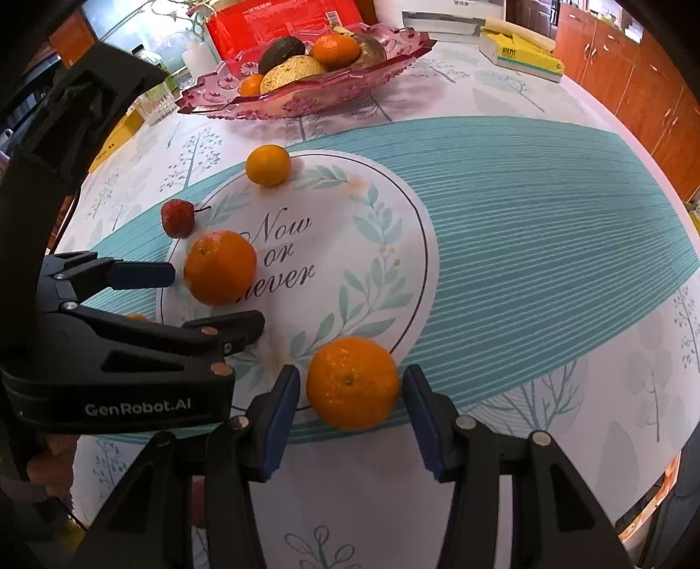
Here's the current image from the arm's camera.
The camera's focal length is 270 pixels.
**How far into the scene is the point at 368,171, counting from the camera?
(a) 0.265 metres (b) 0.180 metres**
(b)

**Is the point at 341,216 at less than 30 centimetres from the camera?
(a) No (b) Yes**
(b)

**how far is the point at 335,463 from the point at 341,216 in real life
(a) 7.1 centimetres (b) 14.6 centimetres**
(b)

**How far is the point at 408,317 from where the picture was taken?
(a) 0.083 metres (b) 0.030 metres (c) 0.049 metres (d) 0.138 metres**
(d)

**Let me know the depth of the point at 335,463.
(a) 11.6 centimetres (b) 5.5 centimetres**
(a)

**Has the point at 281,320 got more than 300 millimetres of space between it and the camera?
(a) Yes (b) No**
(b)

